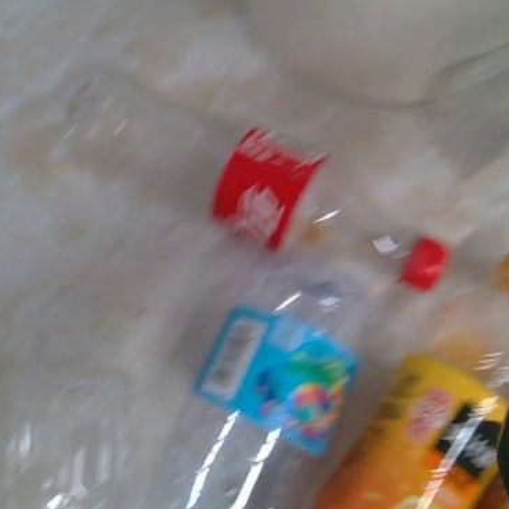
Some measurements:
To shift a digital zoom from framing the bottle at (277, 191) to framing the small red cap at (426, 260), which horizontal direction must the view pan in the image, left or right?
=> right
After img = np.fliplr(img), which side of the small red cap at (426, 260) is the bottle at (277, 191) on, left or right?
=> right
